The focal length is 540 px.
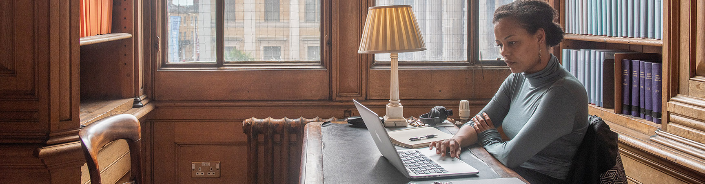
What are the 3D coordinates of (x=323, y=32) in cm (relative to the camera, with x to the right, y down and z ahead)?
(-16, -33, 296)

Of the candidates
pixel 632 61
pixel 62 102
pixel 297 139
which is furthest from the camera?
pixel 297 139

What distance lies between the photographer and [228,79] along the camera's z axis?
2902mm

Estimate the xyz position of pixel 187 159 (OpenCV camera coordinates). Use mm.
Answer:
(-916, 373, 2975)

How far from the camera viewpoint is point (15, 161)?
1.87 metres

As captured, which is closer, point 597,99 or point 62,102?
point 62,102

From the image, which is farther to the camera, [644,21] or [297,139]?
[297,139]

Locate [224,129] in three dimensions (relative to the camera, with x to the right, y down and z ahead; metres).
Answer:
(-0.71, 0.20, 2.96)

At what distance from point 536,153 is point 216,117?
5.85 feet

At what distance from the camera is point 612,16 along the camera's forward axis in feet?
7.68

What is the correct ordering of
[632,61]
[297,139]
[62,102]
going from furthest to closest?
[297,139] > [632,61] > [62,102]

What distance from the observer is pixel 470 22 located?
299cm

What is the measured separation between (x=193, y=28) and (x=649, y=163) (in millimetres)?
2278

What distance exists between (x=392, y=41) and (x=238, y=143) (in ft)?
3.91

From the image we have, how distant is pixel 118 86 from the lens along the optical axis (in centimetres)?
270

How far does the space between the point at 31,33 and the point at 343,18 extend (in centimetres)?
150

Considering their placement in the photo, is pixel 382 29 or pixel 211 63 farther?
pixel 211 63

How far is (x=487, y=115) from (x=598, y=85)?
0.72m

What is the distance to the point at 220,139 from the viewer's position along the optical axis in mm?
2965

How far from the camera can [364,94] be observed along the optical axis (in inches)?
117

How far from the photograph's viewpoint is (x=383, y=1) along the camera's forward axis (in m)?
2.95

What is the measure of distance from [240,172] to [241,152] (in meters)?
0.12

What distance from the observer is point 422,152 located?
183 centimetres
